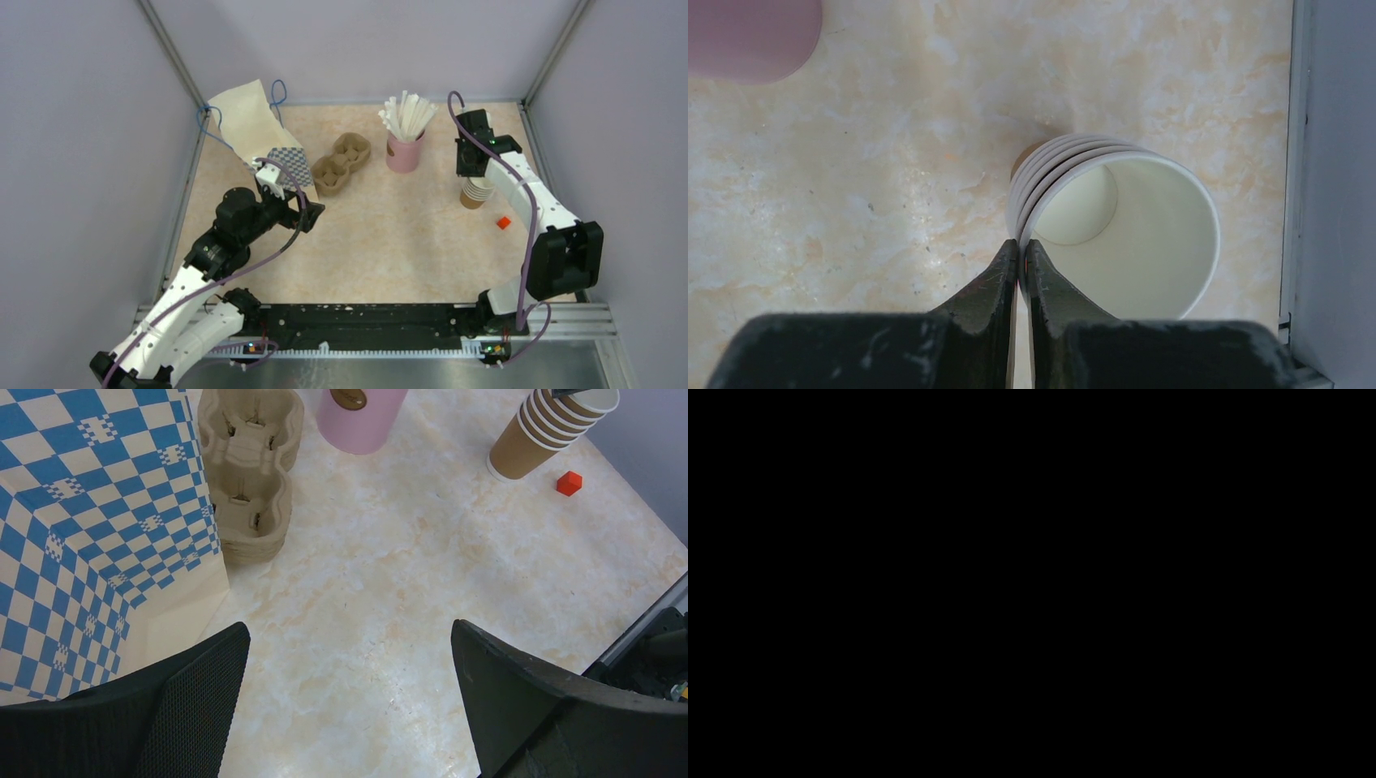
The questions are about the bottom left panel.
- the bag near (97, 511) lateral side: left
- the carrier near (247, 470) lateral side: left
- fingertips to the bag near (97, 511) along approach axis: 6 centimeters
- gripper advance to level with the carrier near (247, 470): 23 centimeters
